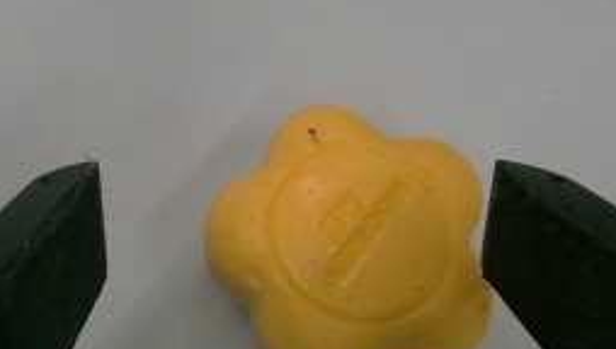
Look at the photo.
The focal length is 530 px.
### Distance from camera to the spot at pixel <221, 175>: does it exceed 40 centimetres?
No

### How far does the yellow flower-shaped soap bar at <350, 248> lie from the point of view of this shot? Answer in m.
~0.11 metres

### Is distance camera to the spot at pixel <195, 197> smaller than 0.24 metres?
Yes

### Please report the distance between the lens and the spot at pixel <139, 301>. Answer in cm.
~14 centimetres

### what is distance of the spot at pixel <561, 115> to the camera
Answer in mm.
~170 millimetres

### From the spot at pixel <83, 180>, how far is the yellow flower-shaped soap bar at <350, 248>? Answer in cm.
~5 centimetres

